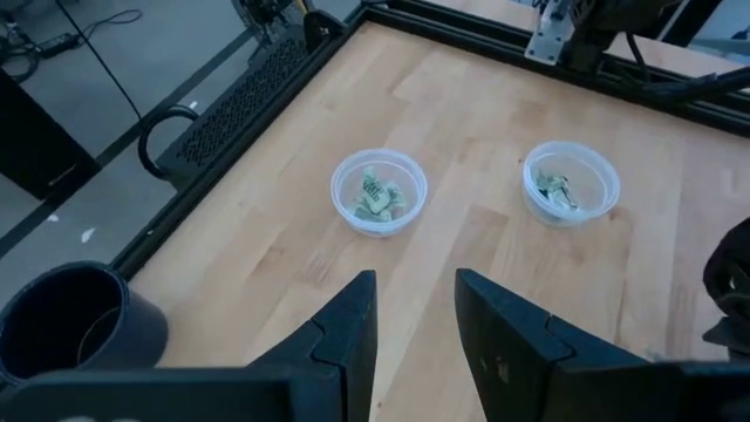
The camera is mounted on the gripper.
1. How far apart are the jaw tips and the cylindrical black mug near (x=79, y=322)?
39.8 centimetres
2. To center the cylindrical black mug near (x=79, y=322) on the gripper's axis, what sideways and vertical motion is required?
29.8 centimetres to the left / 16.5 centimetres down
